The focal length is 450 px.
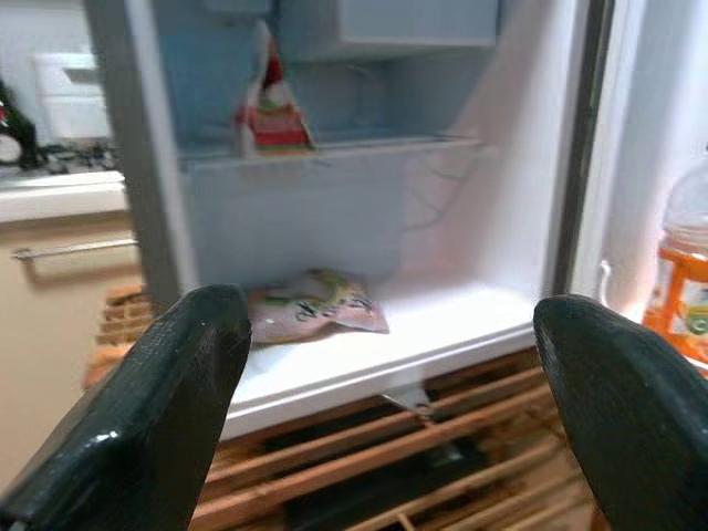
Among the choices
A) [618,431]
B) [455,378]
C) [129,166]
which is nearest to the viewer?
[618,431]

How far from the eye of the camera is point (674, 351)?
69 mm

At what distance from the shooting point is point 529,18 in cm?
43.6

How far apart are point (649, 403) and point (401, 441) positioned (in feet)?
1.15

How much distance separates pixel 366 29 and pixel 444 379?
352 millimetres

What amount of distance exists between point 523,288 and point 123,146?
41.3cm

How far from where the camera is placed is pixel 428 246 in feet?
2.10

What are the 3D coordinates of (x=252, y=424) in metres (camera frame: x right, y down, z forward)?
(-0.090, 0.137, 0.389)

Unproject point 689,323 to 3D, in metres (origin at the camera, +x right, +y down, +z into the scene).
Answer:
(0.235, 0.040, 0.316)

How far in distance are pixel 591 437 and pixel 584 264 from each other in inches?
12.99

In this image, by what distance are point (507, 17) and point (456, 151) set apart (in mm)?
157

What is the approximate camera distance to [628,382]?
67 millimetres

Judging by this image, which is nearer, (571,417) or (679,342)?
(571,417)

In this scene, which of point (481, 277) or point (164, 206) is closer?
point (164, 206)

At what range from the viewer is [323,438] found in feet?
1.30

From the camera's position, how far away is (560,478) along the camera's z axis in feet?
1.95

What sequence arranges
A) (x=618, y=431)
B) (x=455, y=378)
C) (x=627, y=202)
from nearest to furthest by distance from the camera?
1. (x=618, y=431)
2. (x=627, y=202)
3. (x=455, y=378)

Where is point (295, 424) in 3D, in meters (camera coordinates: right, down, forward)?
(-0.056, 0.146, 0.416)

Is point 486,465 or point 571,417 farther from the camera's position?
point 486,465

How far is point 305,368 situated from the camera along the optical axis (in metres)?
0.43

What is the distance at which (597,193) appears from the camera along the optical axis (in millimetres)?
349

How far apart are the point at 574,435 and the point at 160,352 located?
0.07 meters

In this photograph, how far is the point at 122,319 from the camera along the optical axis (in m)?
0.63
